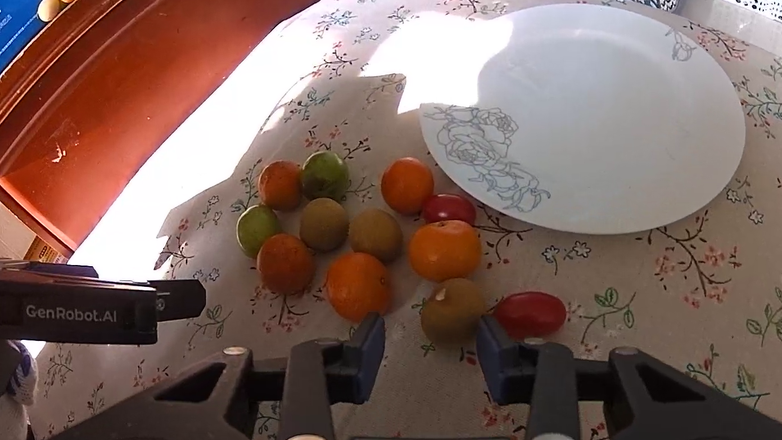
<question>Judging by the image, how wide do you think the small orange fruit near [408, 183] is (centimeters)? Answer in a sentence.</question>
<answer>My estimate is 2.9 centimetres.</answer>
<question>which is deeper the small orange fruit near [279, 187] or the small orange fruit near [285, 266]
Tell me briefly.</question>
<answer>the small orange fruit near [279, 187]</answer>
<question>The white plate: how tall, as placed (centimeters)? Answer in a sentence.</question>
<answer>Its top is 1.6 centimetres up.</answer>
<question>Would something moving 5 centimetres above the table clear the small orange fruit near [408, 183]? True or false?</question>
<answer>true</answer>
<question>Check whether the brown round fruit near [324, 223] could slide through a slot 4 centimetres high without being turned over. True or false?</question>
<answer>true</answer>
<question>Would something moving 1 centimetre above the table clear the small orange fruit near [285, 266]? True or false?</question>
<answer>false</answer>
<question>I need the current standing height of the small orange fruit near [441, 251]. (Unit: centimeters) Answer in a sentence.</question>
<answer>It stands 2.4 centimetres high.</answer>
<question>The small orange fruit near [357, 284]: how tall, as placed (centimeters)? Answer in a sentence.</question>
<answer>Its top is 2.6 centimetres up.</answer>
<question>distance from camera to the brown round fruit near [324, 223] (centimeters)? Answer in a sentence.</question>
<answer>It's 21.8 centimetres away.</answer>
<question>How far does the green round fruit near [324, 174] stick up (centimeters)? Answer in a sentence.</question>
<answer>It stands 2.3 centimetres high.</answer>
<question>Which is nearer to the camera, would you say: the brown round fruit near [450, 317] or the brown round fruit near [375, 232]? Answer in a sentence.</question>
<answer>The nearer one is the brown round fruit near [450, 317].</answer>
